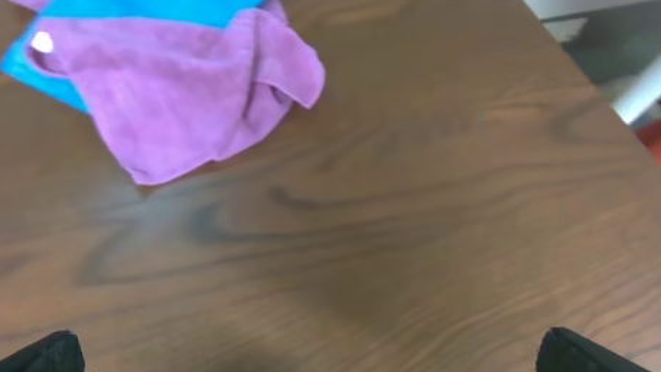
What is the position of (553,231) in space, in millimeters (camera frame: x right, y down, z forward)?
(207, 43, 447)

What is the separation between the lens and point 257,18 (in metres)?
0.437

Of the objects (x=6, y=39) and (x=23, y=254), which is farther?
(x=6, y=39)

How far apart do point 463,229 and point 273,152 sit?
7.44 inches

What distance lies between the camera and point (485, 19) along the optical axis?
58.3cm

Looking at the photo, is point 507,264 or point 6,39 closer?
point 507,264

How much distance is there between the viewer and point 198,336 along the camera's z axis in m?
0.348

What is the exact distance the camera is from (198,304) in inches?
14.16

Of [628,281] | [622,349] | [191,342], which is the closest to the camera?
[191,342]

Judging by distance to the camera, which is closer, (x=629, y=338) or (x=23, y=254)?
(x=23, y=254)

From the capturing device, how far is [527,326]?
0.396m

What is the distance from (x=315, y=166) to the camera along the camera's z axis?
1.444 feet

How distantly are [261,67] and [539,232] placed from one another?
30.1 cm

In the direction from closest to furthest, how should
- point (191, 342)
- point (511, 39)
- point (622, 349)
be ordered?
point (191, 342), point (622, 349), point (511, 39)

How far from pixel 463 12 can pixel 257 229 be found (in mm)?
385

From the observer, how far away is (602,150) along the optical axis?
50.8cm

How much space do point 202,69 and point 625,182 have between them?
43.3cm

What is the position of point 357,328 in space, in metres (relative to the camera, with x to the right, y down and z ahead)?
(0.021, 0.113, 0.372)

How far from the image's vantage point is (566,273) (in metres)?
0.427

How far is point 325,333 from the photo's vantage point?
0.365 meters

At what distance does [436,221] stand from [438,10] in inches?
11.27

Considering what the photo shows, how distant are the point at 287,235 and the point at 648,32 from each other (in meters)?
1.687

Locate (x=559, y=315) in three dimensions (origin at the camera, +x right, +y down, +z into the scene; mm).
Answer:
(194, 110, 406)
